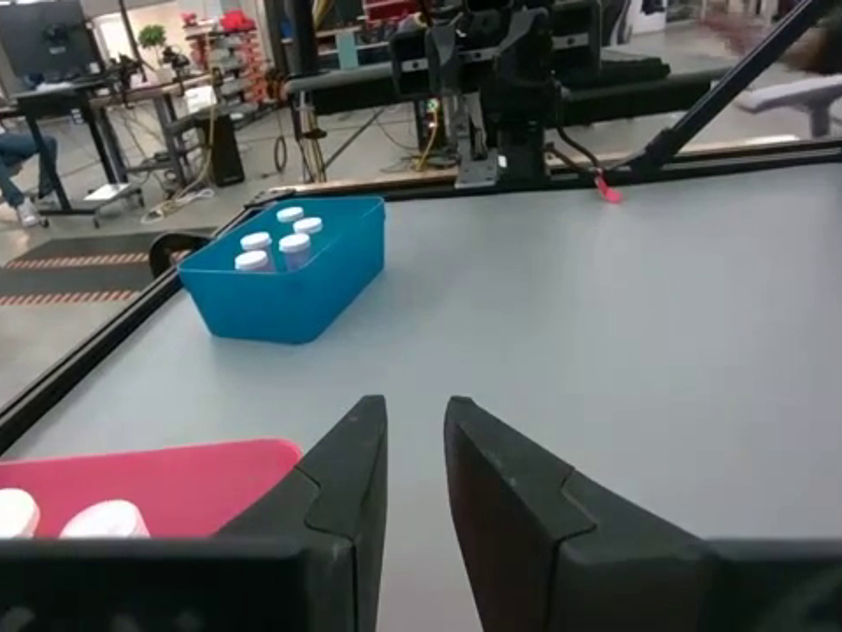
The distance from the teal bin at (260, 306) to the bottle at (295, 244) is 70 mm.
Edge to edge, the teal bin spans 200 mm.
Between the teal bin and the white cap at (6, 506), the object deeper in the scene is the teal bin.
